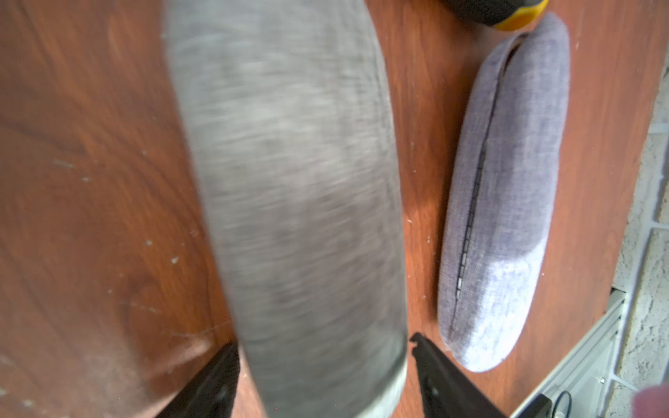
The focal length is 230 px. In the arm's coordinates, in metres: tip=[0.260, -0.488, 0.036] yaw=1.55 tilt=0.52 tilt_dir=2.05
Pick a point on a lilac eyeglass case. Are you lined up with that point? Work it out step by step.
Lilac eyeglass case: at (507, 199)
Going straight down, the gripper lands at: (315, 317)
Error right in the image ≈ 0.074 m
Error up in the image ≈ 0.053 m
Image right, in the arm's axes = (cos(yaw), sin(yaw)) = (cos(1.55), sin(1.55)) = (0.021, 1.000)
Image up, in the arm's axes = (-sin(yaw), cos(yaw)) = (-1.000, 0.021)
Move = error right × image right + error up × image up = 0.074 × (0.021, 1.000) + 0.053 × (-1.000, 0.021) = (-0.051, 0.075) m
Target = tip + move = (0.260, -0.488) + (-0.051, 0.075) = (0.209, -0.413) m
Distance to move = √((-0.051)² + 0.075²) = 0.091 m
Lined up (within 0.02 m)? 0.091 ≥ 0.02, so no
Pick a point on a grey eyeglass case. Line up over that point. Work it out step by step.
Grey eyeglass case: at (289, 181)
Going straight down, the gripper lands at: (315, 317)
Error right in the image ≈ -0.017 m
Error up in the image ≈ 0.064 m
Image right, in the arm's axes = (cos(yaw), sin(yaw)) = (cos(1.55), sin(1.55)) = (0.021, 1.000)
Image up, in the arm's axes = (-sin(yaw), cos(yaw)) = (-1.000, 0.021)
Move = error right × image right + error up × image up = -0.017 × (0.021, 1.000) + 0.064 × (-1.000, 0.021) = (-0.064, -0.016) m
Target = tip + move = (0.260, -0.488) + (-0.064, -0.016) = (0.196, -0.504) m
Distance to move = √((-0.064)² + (-0.016)²) = 0.066 m
Lined up already (within 0.02 m)? 0.066 ≥ 0.02, so no
